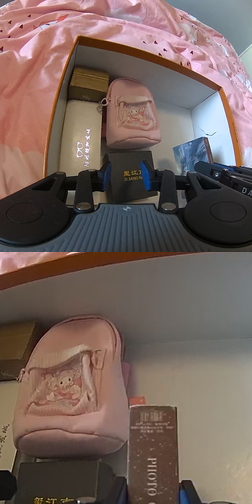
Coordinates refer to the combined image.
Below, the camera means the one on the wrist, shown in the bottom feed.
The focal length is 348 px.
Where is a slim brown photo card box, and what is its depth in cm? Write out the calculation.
Location: (154, 487)
Endpoints: (128, 489), (179, 489)
Size in the image = 179 - 128 = 51 px
Actual size ≈ 1.9 cm
Distance from the camera = focal length * actual size / size in the image = 348 * 1.9 / 51 = 13.0 cm
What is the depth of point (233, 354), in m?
0.29
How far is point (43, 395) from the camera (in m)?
0.26
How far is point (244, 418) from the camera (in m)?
0.26
